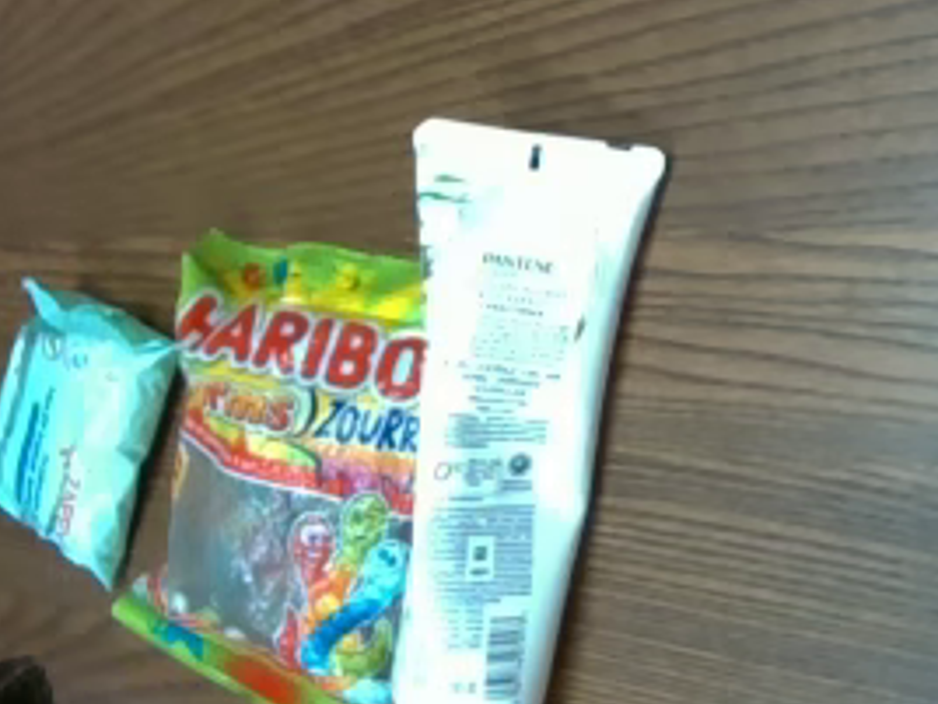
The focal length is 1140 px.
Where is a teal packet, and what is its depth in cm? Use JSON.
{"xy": [92, 359], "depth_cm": 44.8}
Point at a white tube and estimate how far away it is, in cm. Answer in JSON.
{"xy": [533, 204], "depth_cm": 35.1}
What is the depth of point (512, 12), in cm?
38.8
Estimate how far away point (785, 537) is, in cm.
34.5
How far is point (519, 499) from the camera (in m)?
0.355
